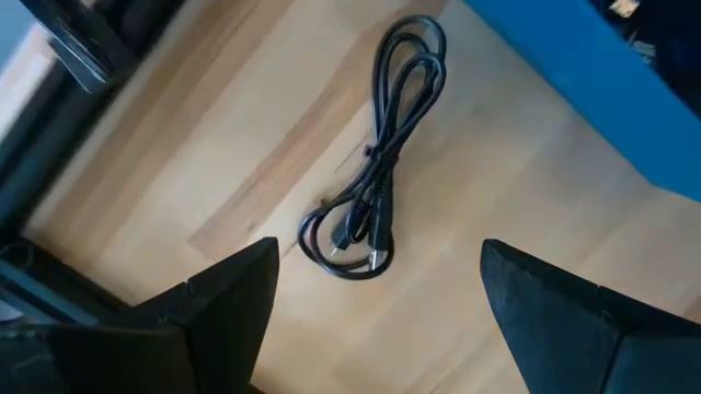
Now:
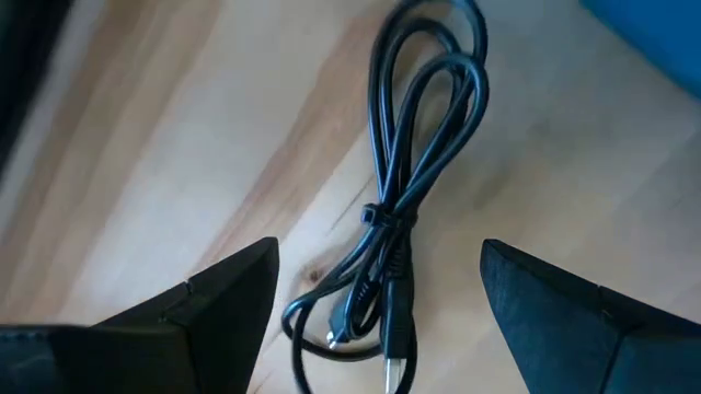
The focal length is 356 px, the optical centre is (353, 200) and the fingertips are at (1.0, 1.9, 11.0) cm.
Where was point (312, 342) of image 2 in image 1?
[320, 250]
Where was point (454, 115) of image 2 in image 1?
[425, 90]
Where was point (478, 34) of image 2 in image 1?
[441, 44]
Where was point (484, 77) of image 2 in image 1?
[444, 69]
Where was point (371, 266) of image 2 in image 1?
[366, 190]
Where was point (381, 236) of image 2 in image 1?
[375, 168]
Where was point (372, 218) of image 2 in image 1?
[371, 153]
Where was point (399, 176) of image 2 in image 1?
[388, 130]
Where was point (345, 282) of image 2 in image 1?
[348, 199]
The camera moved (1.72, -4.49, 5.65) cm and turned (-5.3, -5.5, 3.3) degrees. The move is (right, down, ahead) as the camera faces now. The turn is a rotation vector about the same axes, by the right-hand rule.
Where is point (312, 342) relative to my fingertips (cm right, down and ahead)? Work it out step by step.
Same point in image 1: (320, 250)
Lens distortion: small
With the camera's turn undone = (320, 250) rotated by (5.3, 5.5, -3.3) degrees = (356, 217)
Parallax in y = 217 - 342 = -125 px
Pixels from centre = 217 - 200 = 17 px
Depth = (focal length * move down - pixels from centre * move ahead) / parallax = (356 * (-4.49) - 17 * 5.65) / (-125) = (-1598.44 - 96.05) / (-125) = -1694.49 / (-125) = 13.6 cm
Right of the camera = (x - centre x) * depth / focal length = (312 - 353) * 13.6 / 356 = -1.6 cm
Down from the camera = (y - centre y) * depth / focal length = (342 - 200) * 13.6 / 356 = 5.4 cm
Offset = (right, down, depth) - fingertips = (-1.6, 5.4, 13.6) - (1.0, 1.9, 11.0) = (-2.6, 3.5, 2.6) cm
Is that point where the fingertips would close? no
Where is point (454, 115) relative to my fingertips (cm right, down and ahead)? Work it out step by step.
Same point in image 1: (425, 90)
Lens distortion: small
With the camera's turn undone = (425, 90) rotated by (5.3, 5.5, -3.3) degrees = (457, 44)
Parallax in y = 44 - 115 = -71 px
Pixels from centre = 44 - 200 = -156 px
Depth = (focal length * move down - pixels from centre * move ahead) / parallax = (356 * (-4.49) - (-156) * 5.65) / (-71) = (-1598.44 - (-881.4)) / (-71) = -717.04 / (-71) = 10.1 cm
Right of the camera = (x - centre x) * depth / focal length = (454 - 353) * 10.1 / 356 = 2.9 cm
Down from the camera = (y - centre y) * depth / focal length = (115 - 200) * 10.1 / 356 = -2.4 cm
Offset = (right, down, depth) - fingertips = (2.9, -2.4, 10.1) - (1.0, 1.9, 11.0) = (1.9, -4.3, -0.9) cm
Is that point where the fingertips would close? no
